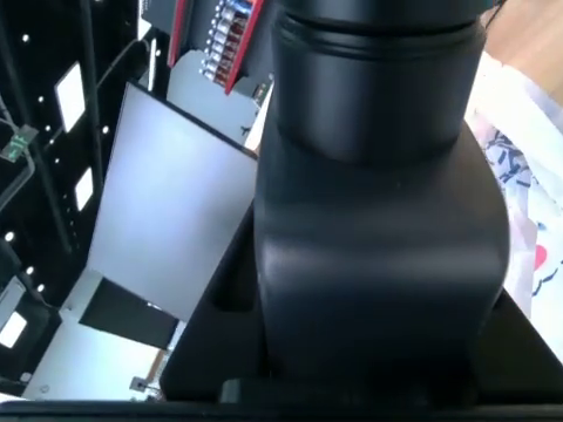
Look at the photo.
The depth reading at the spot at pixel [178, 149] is 26.6 inches.
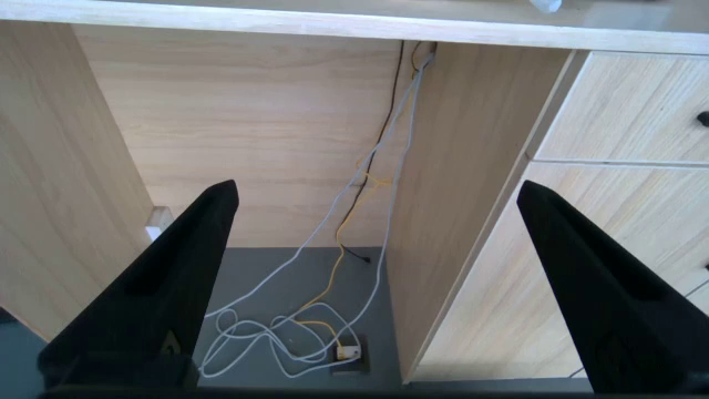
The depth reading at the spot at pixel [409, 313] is 37.9 inches.
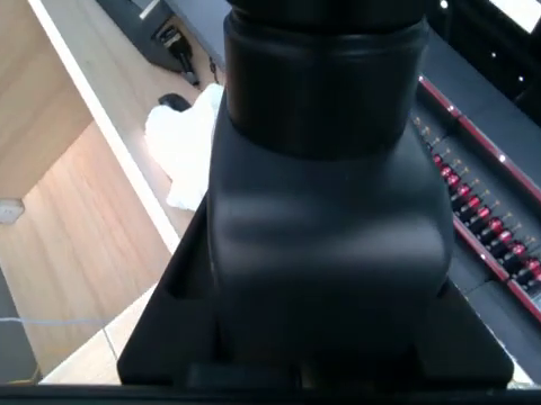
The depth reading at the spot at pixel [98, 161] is 47.8 inches.
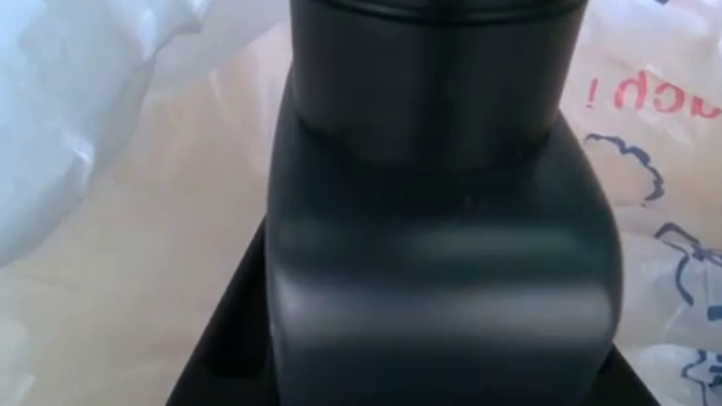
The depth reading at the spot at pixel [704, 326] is 5.9 inches.
